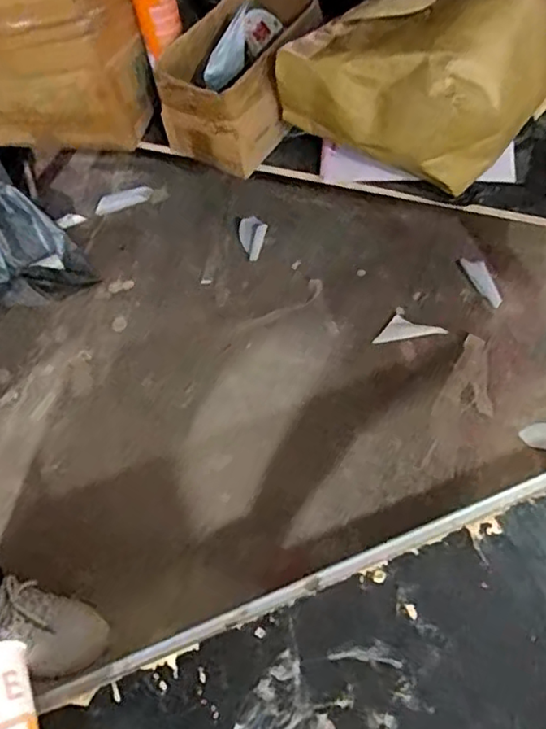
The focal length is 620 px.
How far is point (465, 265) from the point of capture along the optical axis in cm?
114.8

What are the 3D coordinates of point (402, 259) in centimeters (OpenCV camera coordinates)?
(25.5, -20.8, 119.6)

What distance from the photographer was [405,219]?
1285 mm

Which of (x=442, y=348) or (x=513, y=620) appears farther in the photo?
(x=442, y=348)

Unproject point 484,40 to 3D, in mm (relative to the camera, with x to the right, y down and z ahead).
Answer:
(282, -432, 792)

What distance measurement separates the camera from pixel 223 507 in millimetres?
938

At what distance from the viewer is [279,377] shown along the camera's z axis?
107.6cm

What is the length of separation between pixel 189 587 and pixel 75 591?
16.5 centimetres

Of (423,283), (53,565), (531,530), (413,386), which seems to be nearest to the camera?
(531,530)

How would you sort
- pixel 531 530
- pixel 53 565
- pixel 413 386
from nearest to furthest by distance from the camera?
pixel 531 530, pixel 53 565, pixel 413 386

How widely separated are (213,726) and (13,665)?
178mm

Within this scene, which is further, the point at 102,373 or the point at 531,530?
the point at 102,373

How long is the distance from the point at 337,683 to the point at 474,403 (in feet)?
1.788

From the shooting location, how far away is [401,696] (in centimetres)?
54.4

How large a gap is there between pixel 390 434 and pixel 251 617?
1.512ft

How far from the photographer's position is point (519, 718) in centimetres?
53.3

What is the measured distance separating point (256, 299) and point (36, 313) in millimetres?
416

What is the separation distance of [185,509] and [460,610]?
47.1cm

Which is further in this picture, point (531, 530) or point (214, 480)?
point (214, 480)

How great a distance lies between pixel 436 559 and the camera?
1.988ft

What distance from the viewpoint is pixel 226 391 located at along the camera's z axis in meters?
1.064

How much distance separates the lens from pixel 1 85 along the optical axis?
939 millimetres

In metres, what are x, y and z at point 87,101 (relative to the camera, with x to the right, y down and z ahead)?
(-0.291, -0.413, 0.952)
